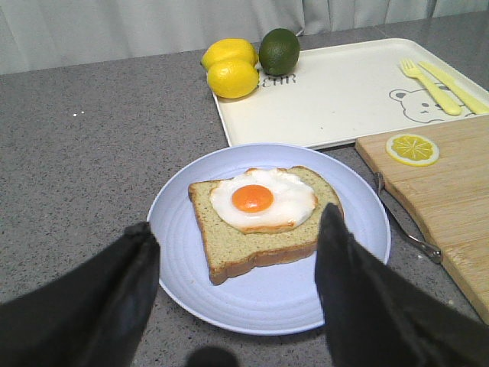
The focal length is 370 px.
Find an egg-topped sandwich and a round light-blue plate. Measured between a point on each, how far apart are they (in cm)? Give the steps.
Egg-topped sandwich: pixel (263, 218), depth ~ 34.5 cm
Round light-blue plate: pixel (184, 284), depth ~ 32.1 cm
Offset across the image ~ 8.7 cm
Depth offset = 34.5 - 32.1 = 2.4 cm
Straight-line distance = sqrt(offset across the image**2 + depth offset**2) = sqrt(8.7**2 + 2.4**2) = 9.0 cm
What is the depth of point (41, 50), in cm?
66.3
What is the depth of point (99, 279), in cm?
7.9
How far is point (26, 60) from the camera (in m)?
0.669
